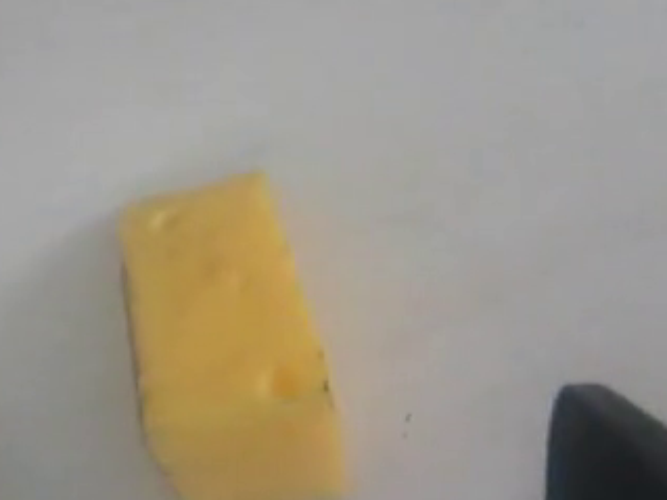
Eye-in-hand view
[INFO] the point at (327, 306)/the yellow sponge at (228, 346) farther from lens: the point at (327, 306)
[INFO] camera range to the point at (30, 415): 22.1 centimeters
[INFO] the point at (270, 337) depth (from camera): 18.7 centimeters
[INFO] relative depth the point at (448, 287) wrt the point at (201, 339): 4.2 centimeters
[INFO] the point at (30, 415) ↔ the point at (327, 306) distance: 6.9 centimeters
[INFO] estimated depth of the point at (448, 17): 24.5 centimeters
